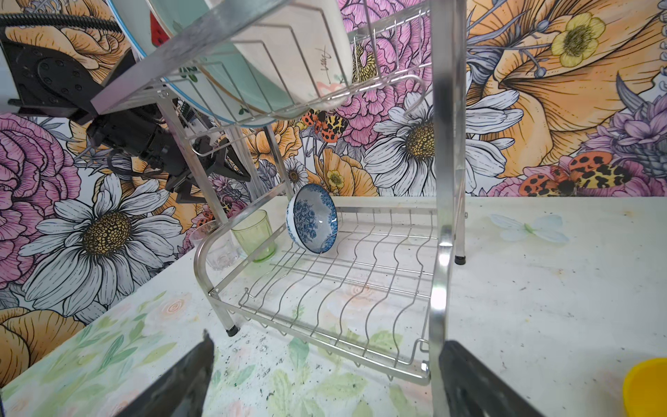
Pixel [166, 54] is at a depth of 155 mm.
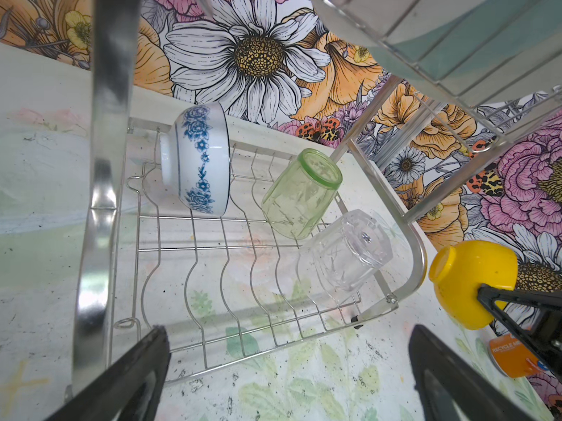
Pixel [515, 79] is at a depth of 130 mm.
